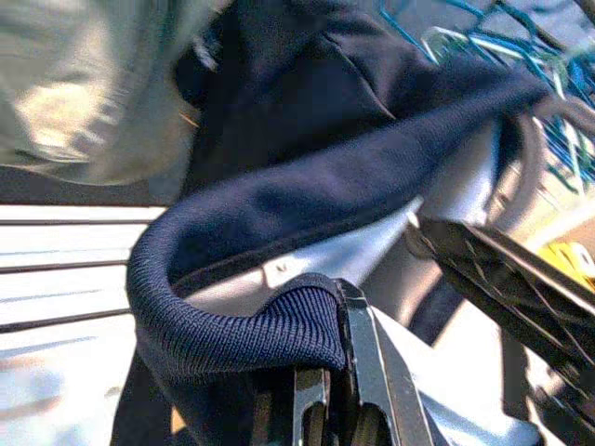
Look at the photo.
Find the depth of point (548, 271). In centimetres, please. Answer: 10.9cm
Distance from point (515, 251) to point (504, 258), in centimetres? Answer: 0.4cm
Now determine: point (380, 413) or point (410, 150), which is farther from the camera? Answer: Point (410, 150)
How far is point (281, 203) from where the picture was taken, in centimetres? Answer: 11.6cm
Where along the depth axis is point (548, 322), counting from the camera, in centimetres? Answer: 10.9cm
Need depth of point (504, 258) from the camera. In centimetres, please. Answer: 11.6cm
